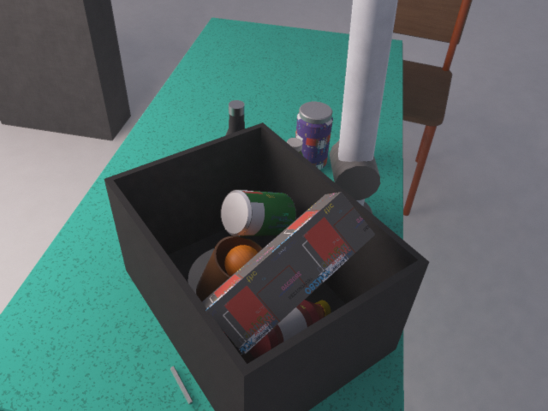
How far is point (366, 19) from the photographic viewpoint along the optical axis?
0.728 meters

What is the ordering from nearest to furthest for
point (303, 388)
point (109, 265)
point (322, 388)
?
point (303, 388) → point (322, 388) → point (109, 265)

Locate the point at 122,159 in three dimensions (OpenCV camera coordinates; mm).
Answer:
(-352, -107, 1171)

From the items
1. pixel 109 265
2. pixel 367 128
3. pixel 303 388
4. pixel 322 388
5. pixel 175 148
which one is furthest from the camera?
pixel 175 148

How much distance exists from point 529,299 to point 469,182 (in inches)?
24.84

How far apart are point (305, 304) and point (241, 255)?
0.429ft

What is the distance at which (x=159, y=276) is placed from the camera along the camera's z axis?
2.337ft

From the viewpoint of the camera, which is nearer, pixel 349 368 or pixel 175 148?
pixel 349 368

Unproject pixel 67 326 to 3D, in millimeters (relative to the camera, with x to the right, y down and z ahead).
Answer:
(-344, 202, 836)

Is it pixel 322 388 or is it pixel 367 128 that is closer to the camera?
pixel 322 388

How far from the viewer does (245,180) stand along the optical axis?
96.4 centimetres

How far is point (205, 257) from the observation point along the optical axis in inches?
36.75

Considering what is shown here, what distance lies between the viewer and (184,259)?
95.2 centimetres

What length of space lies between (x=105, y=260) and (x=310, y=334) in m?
0.506

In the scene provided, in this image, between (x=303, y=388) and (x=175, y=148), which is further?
(x=175, y=148)

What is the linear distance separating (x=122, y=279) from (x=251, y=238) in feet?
0.840

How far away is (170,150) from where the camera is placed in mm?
1206

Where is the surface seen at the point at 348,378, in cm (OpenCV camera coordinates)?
(11.3, 26.4, 76.9)

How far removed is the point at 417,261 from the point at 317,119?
479mm

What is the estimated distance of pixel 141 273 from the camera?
2.670ft

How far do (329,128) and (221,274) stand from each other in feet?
1.580

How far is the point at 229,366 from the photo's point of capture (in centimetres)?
58.0

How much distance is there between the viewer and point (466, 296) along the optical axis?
1751 mm
